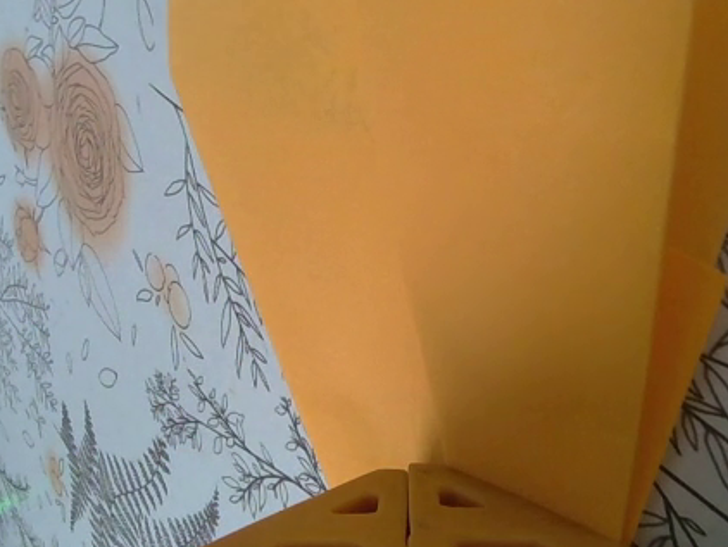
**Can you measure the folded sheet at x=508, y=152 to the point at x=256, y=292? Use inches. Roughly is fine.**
about 2 inches

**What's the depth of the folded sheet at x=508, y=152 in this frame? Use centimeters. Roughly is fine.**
about 7 centimeters

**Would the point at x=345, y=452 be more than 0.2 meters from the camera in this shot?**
no

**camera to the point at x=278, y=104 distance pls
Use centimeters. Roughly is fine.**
about 10 centimeters

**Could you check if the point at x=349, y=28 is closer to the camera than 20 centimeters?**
yes

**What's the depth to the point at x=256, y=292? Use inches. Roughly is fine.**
about 5 inches

